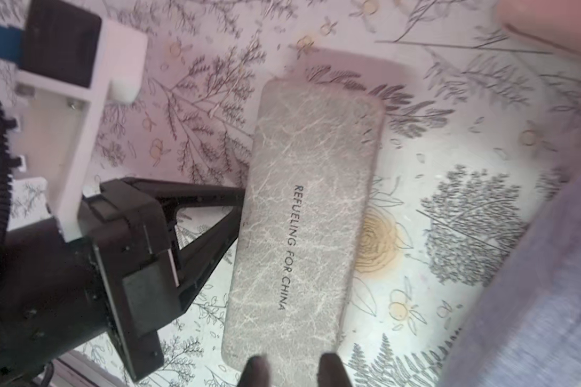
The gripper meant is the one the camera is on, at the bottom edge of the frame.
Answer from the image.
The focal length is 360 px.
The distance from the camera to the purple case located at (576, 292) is 16 cm.
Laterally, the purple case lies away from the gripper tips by 12 cm right.
